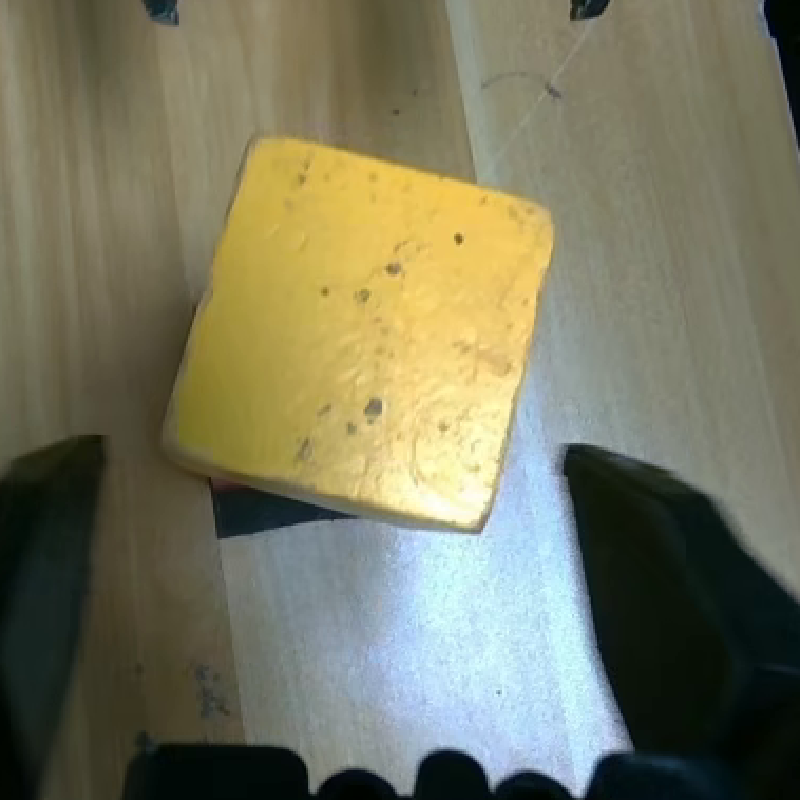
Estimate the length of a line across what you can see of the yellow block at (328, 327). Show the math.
True span ≈ 3.7 cm
Edges: (203, 294), (522, 378)
Span in pixels = √((522 − 203)² + (378 − 294)²) = 330 px
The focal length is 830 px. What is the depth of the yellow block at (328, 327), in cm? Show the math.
Depth = focal length × true span / span in pixels = 830 × 3.7 / 330 = 9.3 cm
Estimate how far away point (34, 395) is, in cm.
21.2
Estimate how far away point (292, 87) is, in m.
0.225
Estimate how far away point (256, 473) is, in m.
0.092
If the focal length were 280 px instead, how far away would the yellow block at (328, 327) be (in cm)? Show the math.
Depth = focal length × true span / span in pixels = 280 × 3.7 / 330 = 3.1 cm
